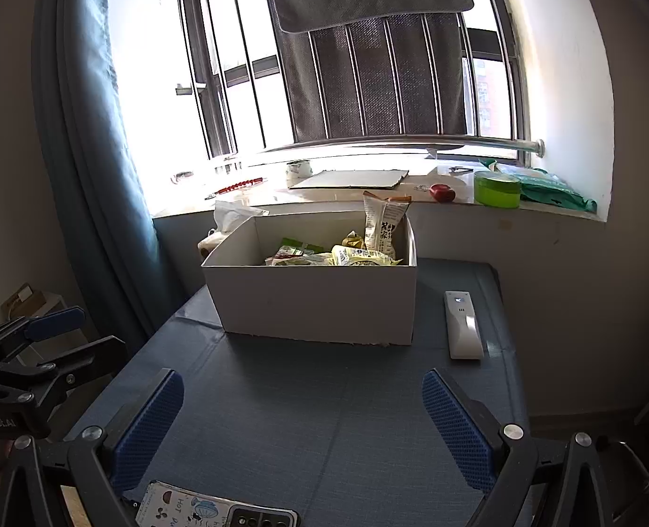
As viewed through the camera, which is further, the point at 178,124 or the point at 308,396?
the point at 178,124

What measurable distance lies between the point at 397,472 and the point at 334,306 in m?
0.21

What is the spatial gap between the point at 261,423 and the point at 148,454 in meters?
0.24

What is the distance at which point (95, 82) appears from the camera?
0.45 meters

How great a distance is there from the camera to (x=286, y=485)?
8.38 inches

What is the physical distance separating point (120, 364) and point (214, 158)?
106.1cm

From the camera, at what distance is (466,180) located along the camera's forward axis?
0.66m

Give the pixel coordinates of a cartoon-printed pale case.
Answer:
(216, 525)

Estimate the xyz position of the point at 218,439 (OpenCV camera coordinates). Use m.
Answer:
(-0.115, 0.193, 0.262)

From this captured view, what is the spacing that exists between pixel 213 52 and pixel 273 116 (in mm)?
430

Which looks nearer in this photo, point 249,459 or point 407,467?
point 407,467

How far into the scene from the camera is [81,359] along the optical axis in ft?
0.33

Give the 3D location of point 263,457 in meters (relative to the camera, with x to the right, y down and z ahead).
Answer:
(-0.058, 0.196, 0.241)

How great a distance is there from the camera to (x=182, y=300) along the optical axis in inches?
32.07

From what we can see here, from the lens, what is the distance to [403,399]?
0.29 m

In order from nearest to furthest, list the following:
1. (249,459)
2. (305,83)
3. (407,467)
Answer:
1. (407,467)
2. (249,459)
3. (305,83)

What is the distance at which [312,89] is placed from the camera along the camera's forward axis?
87.7 cm

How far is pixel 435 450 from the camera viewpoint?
0.23 metres
